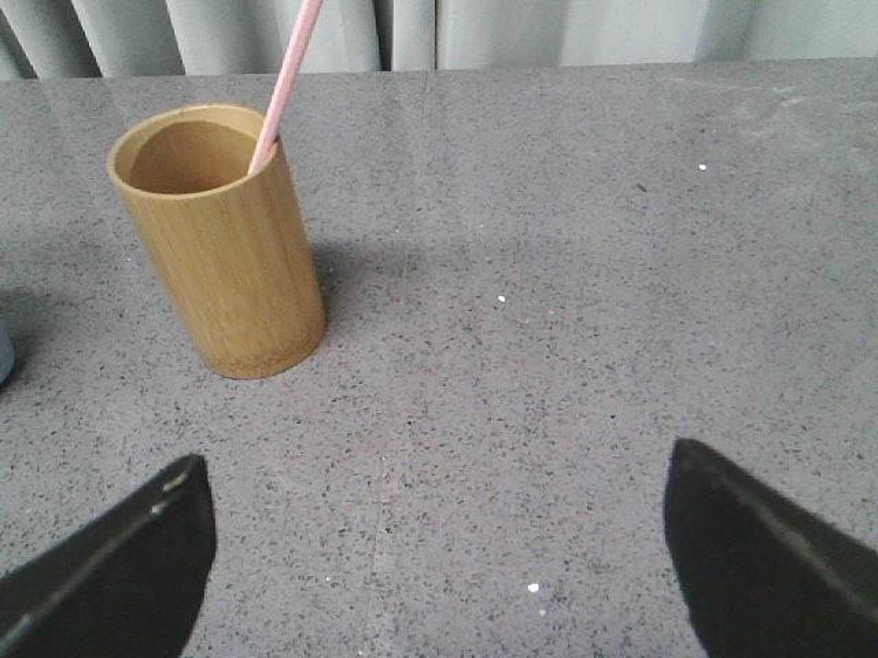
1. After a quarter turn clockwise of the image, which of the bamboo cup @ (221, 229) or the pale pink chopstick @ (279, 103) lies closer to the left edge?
the bamboo cup
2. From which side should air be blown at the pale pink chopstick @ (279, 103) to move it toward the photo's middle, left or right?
left
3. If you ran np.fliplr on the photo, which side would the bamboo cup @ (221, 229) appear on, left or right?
right
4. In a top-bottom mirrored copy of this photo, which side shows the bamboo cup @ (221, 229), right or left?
left
